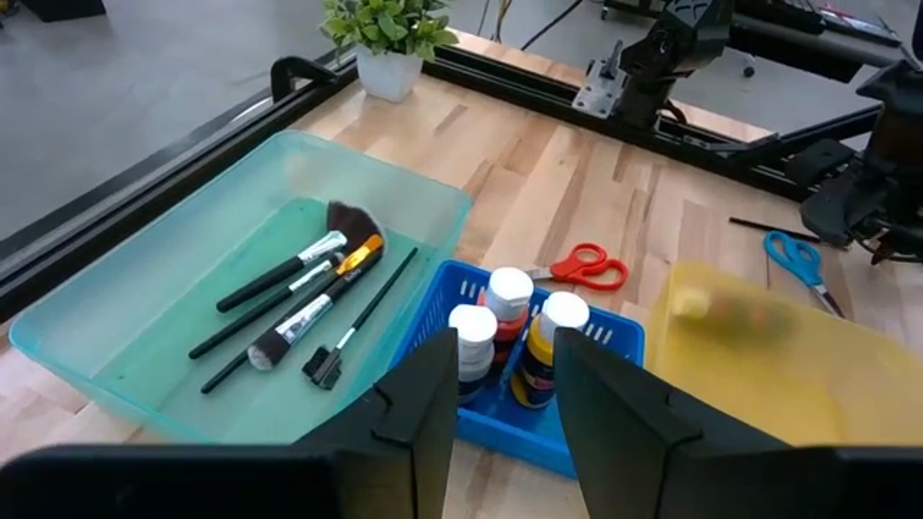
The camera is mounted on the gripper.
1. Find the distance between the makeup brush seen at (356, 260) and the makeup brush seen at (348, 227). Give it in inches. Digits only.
1.7
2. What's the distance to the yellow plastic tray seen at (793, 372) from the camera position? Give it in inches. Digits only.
15.5
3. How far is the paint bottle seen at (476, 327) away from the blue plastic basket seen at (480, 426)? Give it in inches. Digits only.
2.5
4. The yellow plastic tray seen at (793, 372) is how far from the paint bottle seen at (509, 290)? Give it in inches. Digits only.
11.4
